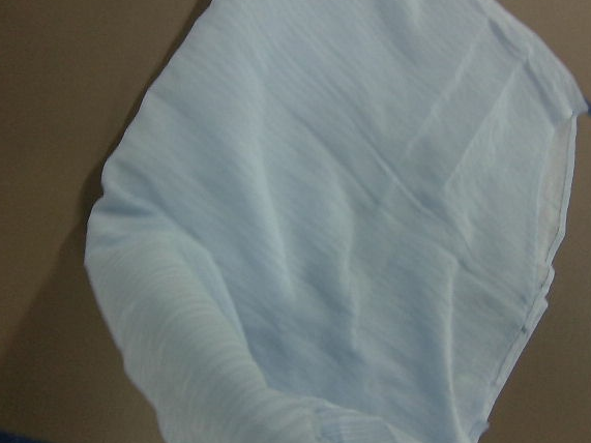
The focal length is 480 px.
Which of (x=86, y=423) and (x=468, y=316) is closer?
(x=86, y=423)

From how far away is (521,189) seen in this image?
16.01 inches

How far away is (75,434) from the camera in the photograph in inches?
11.66

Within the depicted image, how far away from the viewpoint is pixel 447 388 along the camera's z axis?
396mm

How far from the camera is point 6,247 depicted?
0.275m

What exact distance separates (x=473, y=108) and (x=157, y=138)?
241 millimetres

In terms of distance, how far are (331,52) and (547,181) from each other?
226mm

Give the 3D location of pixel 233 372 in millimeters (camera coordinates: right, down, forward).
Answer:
(-27, 65, 207)

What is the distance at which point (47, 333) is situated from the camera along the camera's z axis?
286mm

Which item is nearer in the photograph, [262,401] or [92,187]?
[262,401]

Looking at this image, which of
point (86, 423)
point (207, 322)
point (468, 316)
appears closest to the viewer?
point (207, 322)

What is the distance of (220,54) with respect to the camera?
0.306 meters

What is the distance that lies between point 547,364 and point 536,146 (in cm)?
19.7

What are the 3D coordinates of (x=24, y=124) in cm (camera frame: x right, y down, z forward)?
(-15.5, -5.5, 27.3)

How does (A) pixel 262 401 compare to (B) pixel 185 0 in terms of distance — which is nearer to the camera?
(A) pixel 262 401

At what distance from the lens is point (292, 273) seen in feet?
1.095

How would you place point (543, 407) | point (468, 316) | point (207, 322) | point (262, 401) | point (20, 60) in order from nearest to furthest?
point (262, 401), point (207, 322), point (20, 60), point (468, 316), point (543, 407)

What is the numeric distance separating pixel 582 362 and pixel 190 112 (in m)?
0.419

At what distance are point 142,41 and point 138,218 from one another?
10.8cm

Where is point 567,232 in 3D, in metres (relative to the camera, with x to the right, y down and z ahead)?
(0.242, 0.010, 0.431)

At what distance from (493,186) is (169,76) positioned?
264mm

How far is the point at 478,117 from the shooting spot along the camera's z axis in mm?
379

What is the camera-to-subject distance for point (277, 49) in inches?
12.54
